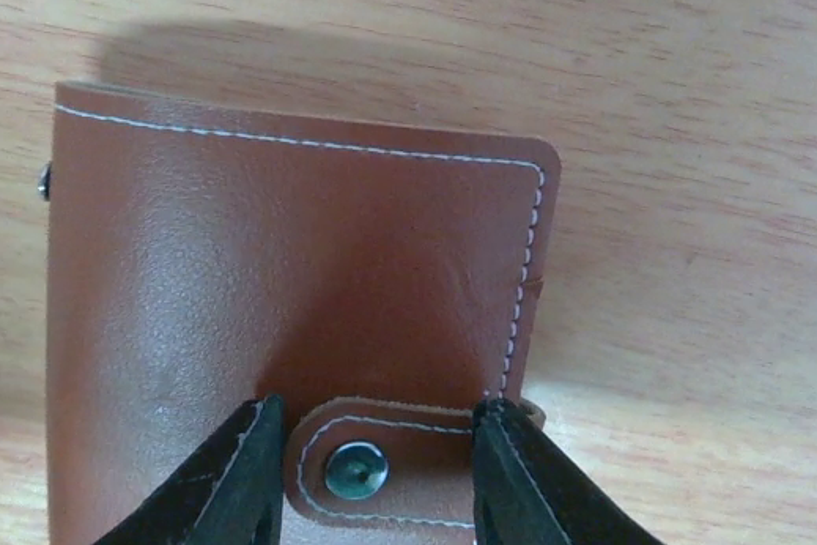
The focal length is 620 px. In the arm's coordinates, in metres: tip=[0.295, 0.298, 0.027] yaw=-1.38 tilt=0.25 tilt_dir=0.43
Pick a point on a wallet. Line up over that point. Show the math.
Wallet: at (343, 268)
Spot straight below the gripper: (377, 432)
Gap right in the image ≈ -0.005 m
Gap up in the image ≈ 0.026 m
Image right, in the arm's axes = (cos(yaw), sin(yaw)) = (cos(-1.38), sin(-1.38)) = (0.190, -0.982)
Image up, in the arm's axes = (-sin(yaw), cos(yaw)) = (0.982, 0.190)
Move = gap right × image right + gap up × image up = -0.005 × (0.190, -0.982) + 0.026 × (0.982, 0.190) = (0.025, 0.010) m
Target = tip + move = (0.295, 0.298) + (0.025, 0.010) = (0.320, 0.308) m
Length of the move = √(0.025² + 0.010²) = 0.027 m
Already lined up (within 0.02 m)? 0.027 ≥ 0.02, so no
